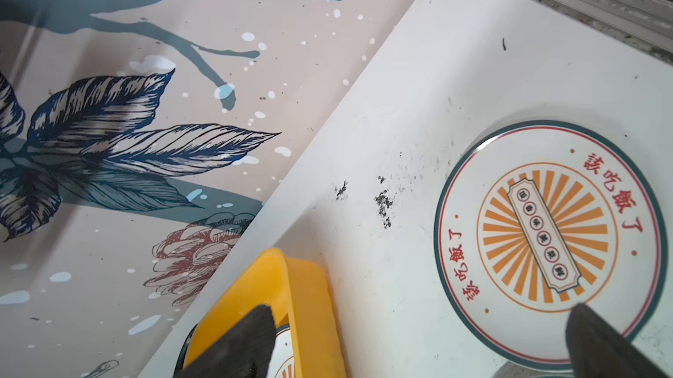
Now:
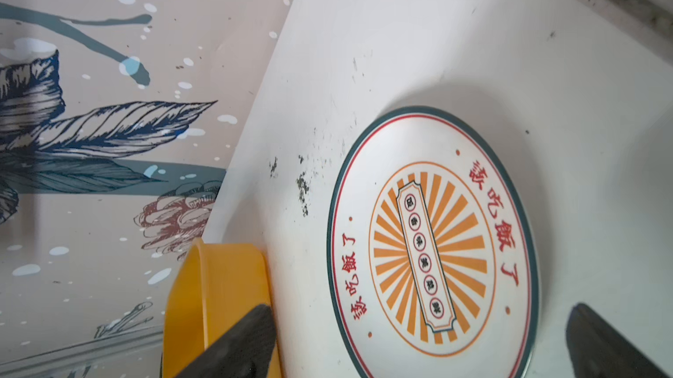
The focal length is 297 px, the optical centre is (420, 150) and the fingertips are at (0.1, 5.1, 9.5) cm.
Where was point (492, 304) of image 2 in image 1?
[616, 254]
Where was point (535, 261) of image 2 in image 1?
[659, 209]
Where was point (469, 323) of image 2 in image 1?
[595, 275]
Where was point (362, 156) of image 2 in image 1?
[472, 162]
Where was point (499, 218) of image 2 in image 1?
[617, 190]
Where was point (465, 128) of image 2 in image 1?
[581, 130]
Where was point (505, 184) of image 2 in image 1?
[625, 162]
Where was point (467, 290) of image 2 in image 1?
[590, 250]
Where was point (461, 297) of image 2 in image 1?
[584, 257]
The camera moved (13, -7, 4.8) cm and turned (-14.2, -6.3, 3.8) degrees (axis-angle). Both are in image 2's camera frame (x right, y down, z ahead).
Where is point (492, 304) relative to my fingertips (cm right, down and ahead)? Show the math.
Same point in image 1: (616, 254)
Lens distortion: small
With the camera's turn undone = (616, 254) rotated by (14.2, 6.3, -3.8) degrees = (659, 167)
Parallax in x = 659 - 492 = 167 px
Pixels from centre = 659 - 420 = 239 px
Depth = (focal length · move right - pixels from centre · move ahead) / parallax = (297 · 13 - 239 · 4.8) / 167 = (3861 - 1147.2) / 167 = 2713.8 / 167 = 16.3 cm
Right of the camera ≈ 3.9 cm
Down from the camera ≈ 7.9 cm
Offset = (right, down, depth) - fingertips = (3.9, 7.9, 16.3) - (0.1, 5.1, 9.5) = (3.8, 2.8, 6.8) cm
Is that point where the fingertips would close? no
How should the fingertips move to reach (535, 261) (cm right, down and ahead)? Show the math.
Same point in image 1: (659, 209)
Lens distortion: small
With the camera's turn undone = (659, 209) rotated by (14.2, 6.3, -3.8) degrees = (716, 118)
Parallax in x = 716 - 535 = 181 px
Pixels from centre = 716 - 420 = 296 px
Depth = (focal length · move right - pixels from centre · move ahead) / parallax = (297 · 13 - 296 · 4.8) / 181 = (3861 - 1420.8) / 181 = 2440.2 / 181 = 13.5 cm
Right of the camera ≈ 5.2 cm
Down from the camera ≈ 4.7 cm
Offset = (right, down, depth) - fingertips = (5.2, 4.7, 13.5) - (0.1, 5.1, 9.5) = (5.1, -0.4, 4.0) cm
Is that point where the fingertips would close? no
